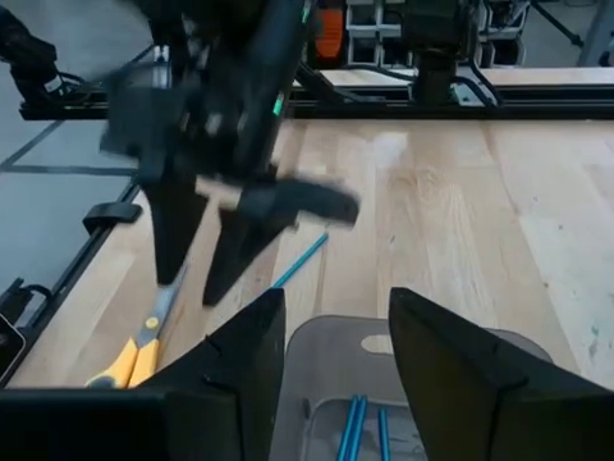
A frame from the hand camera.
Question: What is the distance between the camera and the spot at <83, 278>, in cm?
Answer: 38.3 cm

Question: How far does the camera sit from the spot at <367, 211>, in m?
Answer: 0.437 m

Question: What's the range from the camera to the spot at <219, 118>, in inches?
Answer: 8.5 in

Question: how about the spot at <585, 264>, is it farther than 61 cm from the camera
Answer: no

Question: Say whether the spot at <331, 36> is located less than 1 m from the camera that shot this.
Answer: no

